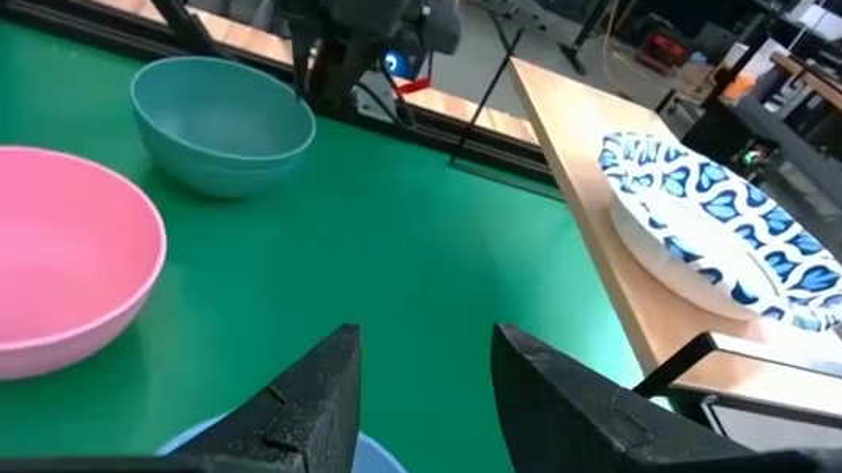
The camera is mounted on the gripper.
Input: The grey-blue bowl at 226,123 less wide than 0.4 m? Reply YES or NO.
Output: YES
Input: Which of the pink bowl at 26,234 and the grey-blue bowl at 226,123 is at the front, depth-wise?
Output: the pink bowl
